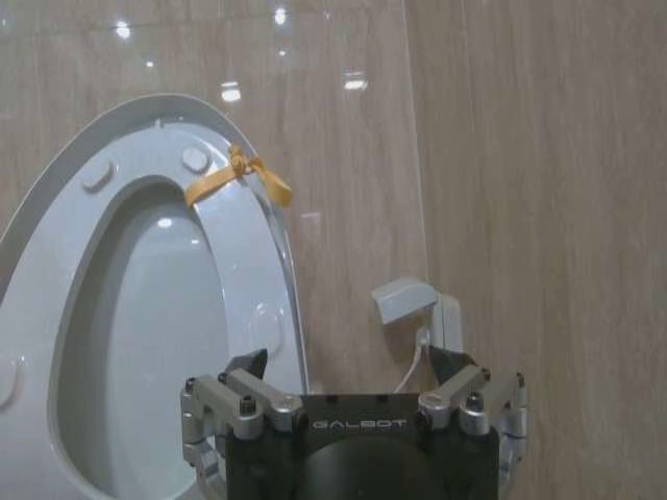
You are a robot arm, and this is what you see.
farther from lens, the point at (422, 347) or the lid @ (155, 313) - The point at (422, 347).
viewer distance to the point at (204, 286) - 46.0 cm.
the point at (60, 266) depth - 41.1 cm.
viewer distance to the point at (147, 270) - 45.9 cm.
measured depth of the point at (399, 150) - 76.8 cm.
